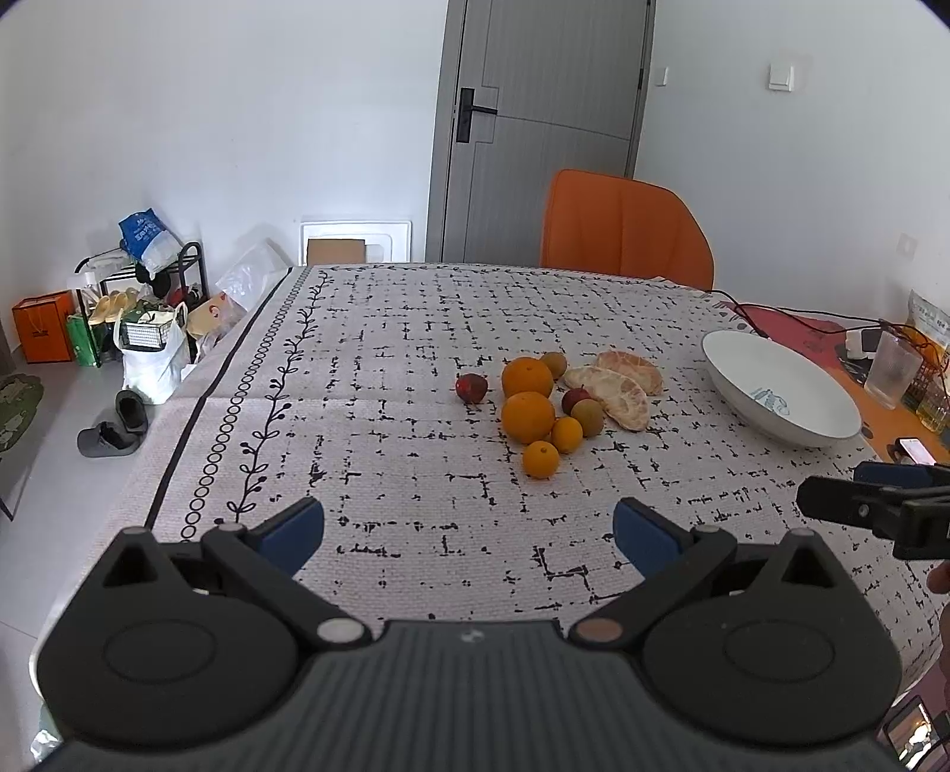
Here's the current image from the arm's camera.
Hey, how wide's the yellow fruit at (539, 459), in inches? 1.0 inches
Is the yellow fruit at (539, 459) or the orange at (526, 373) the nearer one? the yellow fruit
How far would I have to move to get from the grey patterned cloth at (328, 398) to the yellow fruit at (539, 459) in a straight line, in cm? 17.1 centimeters
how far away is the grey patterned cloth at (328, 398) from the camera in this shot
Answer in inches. 13.3 inches
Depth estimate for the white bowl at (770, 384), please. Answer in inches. 16.8 inches
